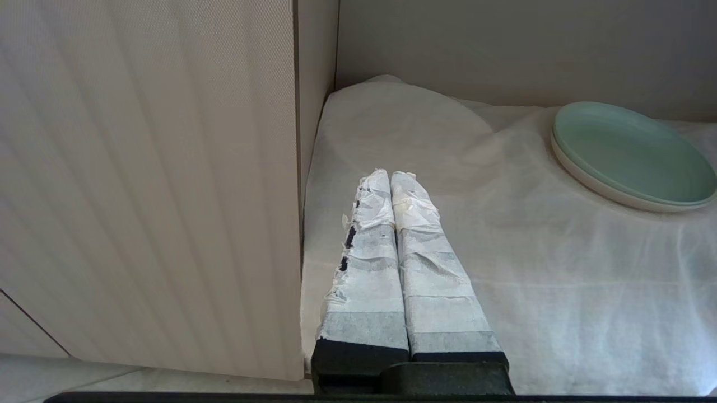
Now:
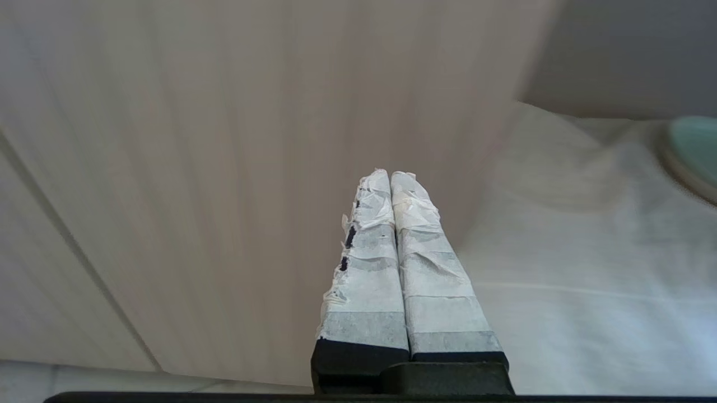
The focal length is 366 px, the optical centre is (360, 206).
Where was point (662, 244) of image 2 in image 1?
[525, 229]
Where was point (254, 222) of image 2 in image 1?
[88, 201]
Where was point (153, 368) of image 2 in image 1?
[65, 355]
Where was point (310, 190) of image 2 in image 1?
[126, 167]
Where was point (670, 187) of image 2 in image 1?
[548, 172]
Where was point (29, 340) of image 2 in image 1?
out of view
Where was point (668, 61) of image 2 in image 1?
[574, 48]
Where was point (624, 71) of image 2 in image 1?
[532, 57]
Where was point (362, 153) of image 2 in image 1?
[158, 128]
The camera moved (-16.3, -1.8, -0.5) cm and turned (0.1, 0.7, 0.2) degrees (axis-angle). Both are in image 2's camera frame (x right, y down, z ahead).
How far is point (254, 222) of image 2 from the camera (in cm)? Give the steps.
Match in image 1: (88, 201)
Lens distortion: small
With the camera's turn undone = (88, 201) rotated by (-0.1, -0.7, -0.2) degrees = (81, 203)
Disparity in x = 81 - 254 = -173 px
Pixels from centre = 81 - 360 = -279 px
Depth = (focal length * move right - pixels from centre * move ahead) / disparity = (366 * (-16.3) - (-279) * (-0.5)) / (-173) = (-5965.8 - 139.5) / (-173) = -6105.3 / (-173) = 35.3 cm
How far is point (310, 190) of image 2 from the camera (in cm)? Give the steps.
Match in image 1: (126, 167)
Lens distortion: small
With the camera's turn undone = (126, 167) rotated by (-0.1, -0.7, -0.2) degrees = (120, 168)
Disparity in x = 120 - 310 = -190 px
Pixels from centre = 120 - 360 = -240 px
Depth = (focal length * move right - pixels from centre * move ahead) / disparity = (366 * (-16.3) - (-240) * (-0.5)) / (-190) = (-5965.8 - 120) / (-190) = -6085.8 / (-190) = 32.0 cm
